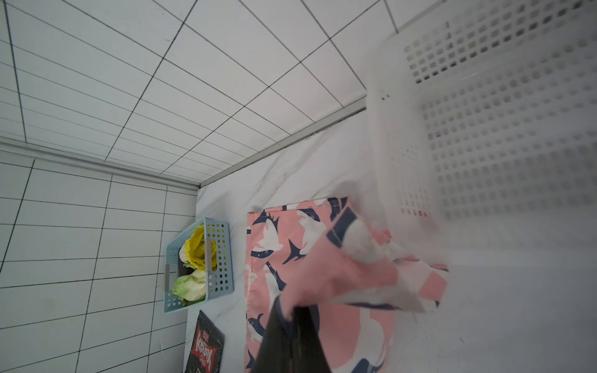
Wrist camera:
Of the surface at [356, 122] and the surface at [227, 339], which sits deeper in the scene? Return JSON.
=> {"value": "surface at [227, 339]"}
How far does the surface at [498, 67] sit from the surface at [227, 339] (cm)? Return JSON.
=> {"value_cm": 74.3}
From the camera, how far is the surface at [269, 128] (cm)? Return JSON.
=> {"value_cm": 52.5}
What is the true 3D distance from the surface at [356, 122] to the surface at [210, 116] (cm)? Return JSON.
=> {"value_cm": 32.6}
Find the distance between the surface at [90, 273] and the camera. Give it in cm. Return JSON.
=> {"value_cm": 59.4}
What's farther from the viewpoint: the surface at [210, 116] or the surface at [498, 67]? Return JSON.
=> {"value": "surface at [210, 116]"}
